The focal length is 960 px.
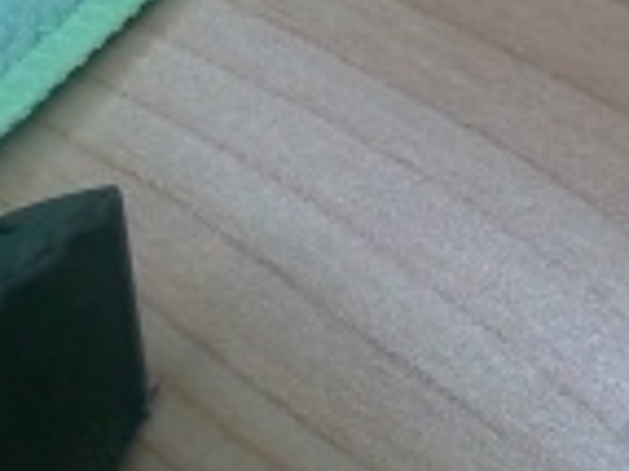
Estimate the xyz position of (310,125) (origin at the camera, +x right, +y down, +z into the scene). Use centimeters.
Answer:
(0.0, -1.3, 11.3)

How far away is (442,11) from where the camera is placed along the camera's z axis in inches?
4.55

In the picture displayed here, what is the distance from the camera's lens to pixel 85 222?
0.269ft

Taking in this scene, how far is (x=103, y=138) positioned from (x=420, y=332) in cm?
4.4

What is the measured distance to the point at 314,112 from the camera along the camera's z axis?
0.114 meters

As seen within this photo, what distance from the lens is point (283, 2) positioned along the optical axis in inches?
4.73

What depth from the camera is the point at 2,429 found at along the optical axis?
2.84 inches

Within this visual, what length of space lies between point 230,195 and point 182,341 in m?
0.017

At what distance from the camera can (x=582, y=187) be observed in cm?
10.3

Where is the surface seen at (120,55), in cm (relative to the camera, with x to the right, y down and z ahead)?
(-2.3, -2.2, 12.2)

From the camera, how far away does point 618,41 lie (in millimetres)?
109

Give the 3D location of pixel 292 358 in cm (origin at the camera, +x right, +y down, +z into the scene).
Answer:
(-0.2, 1.3, 10.3)

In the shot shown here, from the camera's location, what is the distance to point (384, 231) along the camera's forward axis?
4.18 inches

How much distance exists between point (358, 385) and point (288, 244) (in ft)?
0.058

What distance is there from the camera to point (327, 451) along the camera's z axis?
99 mm

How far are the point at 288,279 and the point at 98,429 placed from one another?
2.9 cm
